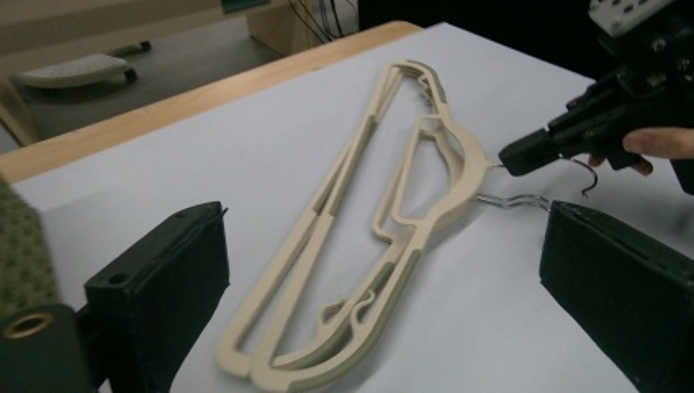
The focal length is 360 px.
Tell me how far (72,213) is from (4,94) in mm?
1357

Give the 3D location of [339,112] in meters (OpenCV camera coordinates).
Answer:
(-0.010, -0.099, 0.418)

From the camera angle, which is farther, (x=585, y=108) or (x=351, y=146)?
(x=351, y=146)

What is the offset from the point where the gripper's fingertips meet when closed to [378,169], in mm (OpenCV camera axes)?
(21, -34, 236)

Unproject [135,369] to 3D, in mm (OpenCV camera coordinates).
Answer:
(-37, 30, 61)

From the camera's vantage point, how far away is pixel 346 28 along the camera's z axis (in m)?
1.805

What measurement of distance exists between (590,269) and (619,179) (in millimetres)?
334

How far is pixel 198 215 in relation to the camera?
0.279 ft

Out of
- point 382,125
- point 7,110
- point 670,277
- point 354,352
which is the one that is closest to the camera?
point 670,277

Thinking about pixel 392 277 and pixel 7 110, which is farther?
pixel 7 110

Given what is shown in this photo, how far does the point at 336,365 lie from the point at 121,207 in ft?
0.772

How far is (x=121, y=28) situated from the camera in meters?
1.188

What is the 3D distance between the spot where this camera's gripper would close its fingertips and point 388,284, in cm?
15.4

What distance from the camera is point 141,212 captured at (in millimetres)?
309

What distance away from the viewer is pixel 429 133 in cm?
38.4

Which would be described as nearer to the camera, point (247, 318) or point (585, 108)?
point (247, 318)

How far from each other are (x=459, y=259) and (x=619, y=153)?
13.2 centimetres

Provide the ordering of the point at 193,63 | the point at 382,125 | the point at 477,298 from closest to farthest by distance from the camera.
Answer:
1. the point at 477,298
2. the point at 382,125
3. the point at 193,63

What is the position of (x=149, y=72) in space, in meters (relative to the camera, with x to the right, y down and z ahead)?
(-0.963, -0.600, 1.715)

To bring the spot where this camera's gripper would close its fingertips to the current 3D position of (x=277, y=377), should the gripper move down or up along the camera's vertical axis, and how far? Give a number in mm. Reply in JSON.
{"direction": "down", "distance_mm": 102}

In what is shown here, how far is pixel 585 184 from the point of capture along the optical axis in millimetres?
334

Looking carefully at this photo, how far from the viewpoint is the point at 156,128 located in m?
0.427

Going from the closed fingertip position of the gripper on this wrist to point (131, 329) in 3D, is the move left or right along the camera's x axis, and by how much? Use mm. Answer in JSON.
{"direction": "left", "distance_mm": 46}

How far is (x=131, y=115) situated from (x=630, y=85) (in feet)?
1.676

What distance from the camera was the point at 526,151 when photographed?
284 mm

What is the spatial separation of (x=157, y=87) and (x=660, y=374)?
1.887m

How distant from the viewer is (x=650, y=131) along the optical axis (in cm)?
22.3
